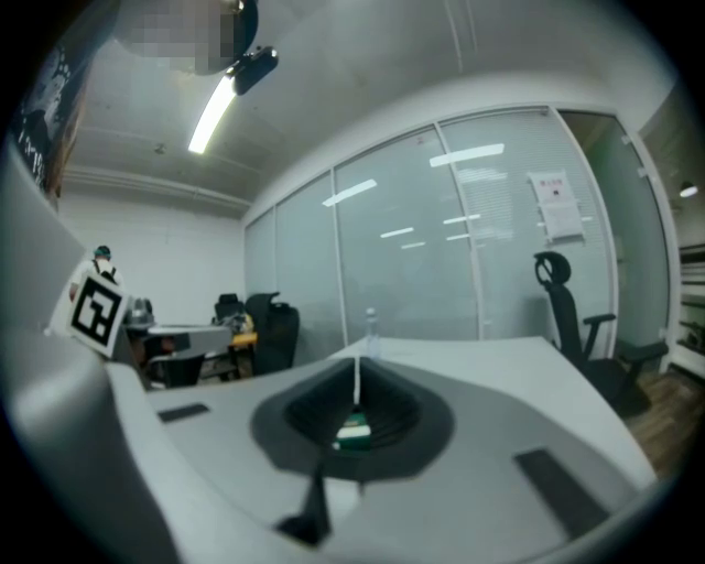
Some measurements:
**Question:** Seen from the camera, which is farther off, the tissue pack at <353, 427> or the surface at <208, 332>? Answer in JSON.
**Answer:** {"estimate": "tissue pack at <353, 427>"}

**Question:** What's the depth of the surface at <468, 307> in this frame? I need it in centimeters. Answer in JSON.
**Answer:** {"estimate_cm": 96}

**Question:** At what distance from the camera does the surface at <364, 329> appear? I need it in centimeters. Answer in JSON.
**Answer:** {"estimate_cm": 137}

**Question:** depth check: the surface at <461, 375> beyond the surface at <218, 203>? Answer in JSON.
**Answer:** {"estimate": false}

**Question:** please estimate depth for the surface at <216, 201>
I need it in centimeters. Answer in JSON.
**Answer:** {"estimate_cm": 219}

